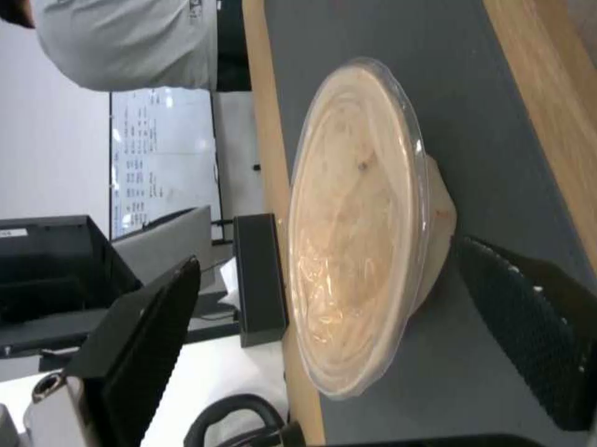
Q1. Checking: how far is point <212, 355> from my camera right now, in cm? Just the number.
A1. 67.8

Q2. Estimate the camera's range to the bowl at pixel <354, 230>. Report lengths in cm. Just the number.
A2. 23.0

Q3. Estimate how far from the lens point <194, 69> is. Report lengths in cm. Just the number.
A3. 121.3

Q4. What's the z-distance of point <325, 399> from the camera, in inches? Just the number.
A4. 17.1

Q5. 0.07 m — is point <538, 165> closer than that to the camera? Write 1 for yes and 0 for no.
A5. 0

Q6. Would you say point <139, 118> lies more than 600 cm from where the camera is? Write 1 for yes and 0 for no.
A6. 0

